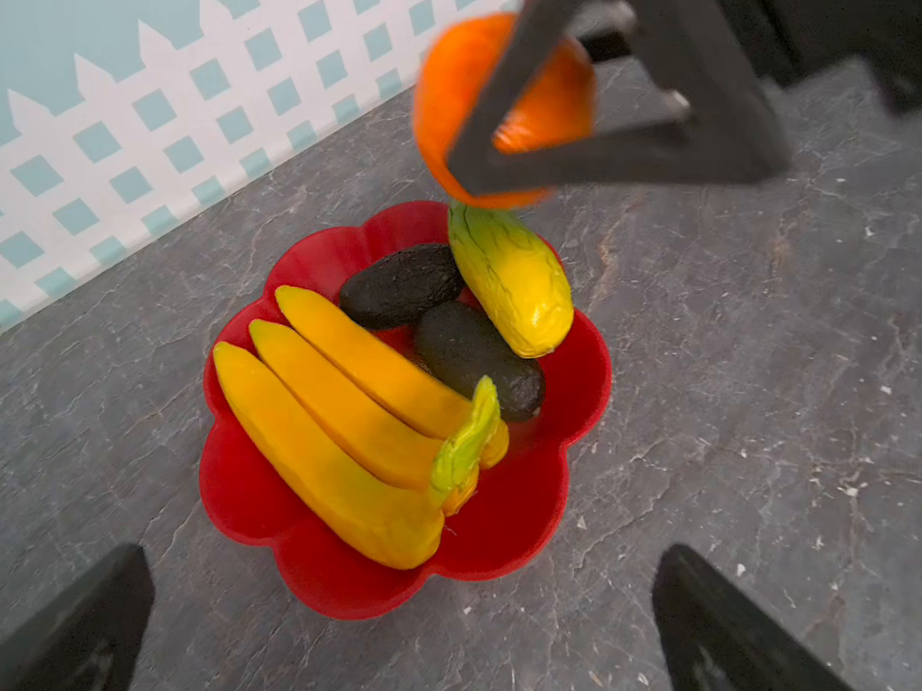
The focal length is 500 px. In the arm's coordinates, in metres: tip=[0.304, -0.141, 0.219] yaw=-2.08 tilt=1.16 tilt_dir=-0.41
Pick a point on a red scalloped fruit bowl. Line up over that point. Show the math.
Red scalloped fruit bowl: at (502, 528)
Going straight down, the gripper lands at: (493, 673)
Error right in the image ≈ 0.016 m
Error up in the image ≈ 0.052 m
Image right, in the arm's axes = (cos(yaw), sin(yaw)) = (cos(-2.08), sin(-2.08)) = (-0.487, -0.873)
Image up, in the arm's axes = (-sin(yaw), cos(yaw)) = (0.873, -0.487)
Move = error right × image right + error up × image up = 0.016 × (-0.487, -0.873) + 0.052 × (0.873, -0.487) = (0.038, -0.039) m
Goal = tip + move = (0.304, -0.141) + (0.038, -0.039) = (0.342, -0.180) m
Distance to move = √(0.038² + (-0.039)²) = 0.054 m
Lined up to begin with (within 0.02 m)? 0.054 ≥ 0.02, so no
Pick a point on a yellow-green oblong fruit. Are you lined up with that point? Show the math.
Yellow-green oblong fruit: at (512, 271)
Going straight down, the gripper lands at: (493, 673)
Error right in the image ≈ 0.041 m
Error up in the image ≈ 0.166 m
Image right, in the arm's axes = (cos(yaw), sin(yaw)) = (cos(-2.08), sin(-2.08)) = (-0.487, -0.873)
Image up, in the arm's axes = (-sin(yaw), cos(yaw)) = (0.873, -0.487)
Move = error right × image right + error up × image up = 0.041 × (-0.487, -0.873) + 0.166 × (0.873, -0.487) = (0.125, -0.117) m
Goal = tip + move = (0.304, -0.141) + (0.125, -0.117) = (0.429, -0.258) m
Distance to move = √(0.125² + (-0.117)²) = 0.171 m
Lined up (within 0.02 m)? 0.171 ≥ 0.02, so no
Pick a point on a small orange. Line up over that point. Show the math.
Small orange: at (552, 114)
Going straight down, the gripper lands at: (493, 673)
Error right in the image ≈ 0.051 m
Error up in the image ≈ 0.108 m
Image right, in the arm's axes = (cos(yaw), sin(yaw)) = (cos(-2.08), sin(-2.08)) = (-0.487, -0.873)
Image up, in the arm's axes = (-sin(yaw), cos(yaw)) = (0.873, -0.487)
Move = error right × image right + error up × image up = 0.051 × (-0.487, -0.873) + 0.108 × (0.873, -0.487) = (0.069, -0.097) m
Goal = tip + move = (0.304, -0.141) + (0.069, -0.097) = (0.373, -0.238) m
Distance to move = √(0.069² + (-0.097)²) = 0.119 m
Lined up to begin with (within 0.02 m)? 0.119 ≥ 0.02, so no
